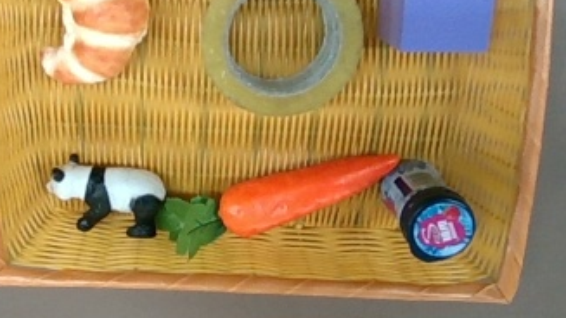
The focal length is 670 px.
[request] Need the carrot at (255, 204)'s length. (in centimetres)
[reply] I'd put the carrot at (255, 204) at 13.9 centimetres.
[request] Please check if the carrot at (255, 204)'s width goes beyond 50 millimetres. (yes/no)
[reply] no
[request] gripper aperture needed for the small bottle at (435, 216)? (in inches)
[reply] roughly 1.7 inches
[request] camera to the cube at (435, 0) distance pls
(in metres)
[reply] 0.443 metres.
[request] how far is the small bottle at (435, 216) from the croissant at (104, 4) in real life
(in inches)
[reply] About 10.5 inches, straight-line.
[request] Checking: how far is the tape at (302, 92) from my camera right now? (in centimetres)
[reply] About 47.2 centimetres.
